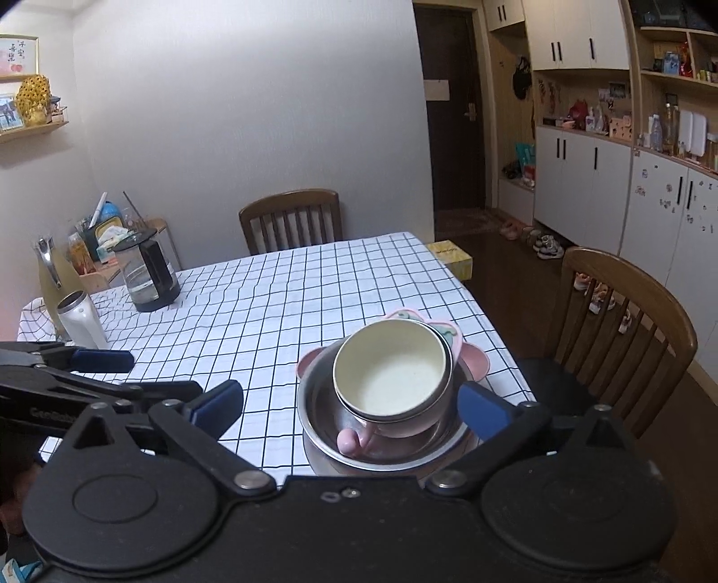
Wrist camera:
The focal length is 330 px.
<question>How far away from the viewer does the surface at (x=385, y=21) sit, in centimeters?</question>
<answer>106.9</answer>
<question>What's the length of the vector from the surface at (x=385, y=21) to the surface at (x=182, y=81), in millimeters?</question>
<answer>935</answer>
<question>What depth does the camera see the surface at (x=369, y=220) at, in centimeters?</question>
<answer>157.6</answer>
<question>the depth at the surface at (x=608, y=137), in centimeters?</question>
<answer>145.3</answer>
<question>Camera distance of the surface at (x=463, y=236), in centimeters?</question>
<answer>275.0</answer>
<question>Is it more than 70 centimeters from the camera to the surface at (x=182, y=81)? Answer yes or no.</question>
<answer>Yes.</answer>
